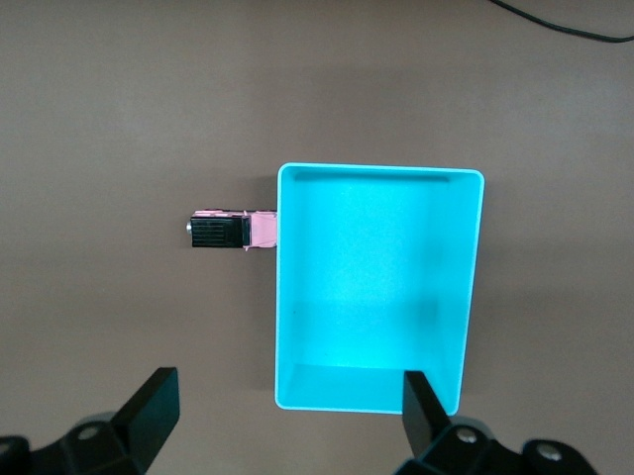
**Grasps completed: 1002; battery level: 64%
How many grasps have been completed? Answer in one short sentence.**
1002 grasps have been completed.

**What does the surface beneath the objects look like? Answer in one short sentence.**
It is a plain, greyish-brown flat surface.

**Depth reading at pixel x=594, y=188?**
0.539 metres

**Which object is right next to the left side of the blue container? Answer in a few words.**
a pink and black toy vehicle

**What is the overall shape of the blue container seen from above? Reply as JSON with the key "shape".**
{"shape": "rectangle"}

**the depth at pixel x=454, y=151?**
0.537 metres

